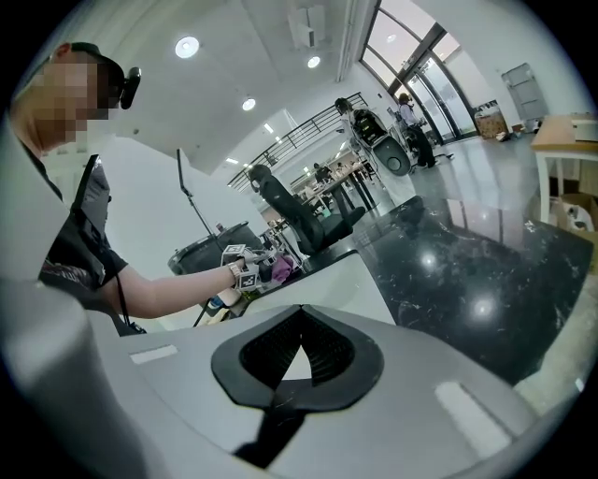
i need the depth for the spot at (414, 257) 22.1 cm
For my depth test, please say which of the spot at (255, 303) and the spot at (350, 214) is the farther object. the spot at (350, 214)
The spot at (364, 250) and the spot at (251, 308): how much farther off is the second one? 11.0 cm
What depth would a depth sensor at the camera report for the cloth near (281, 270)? 47.3 cm
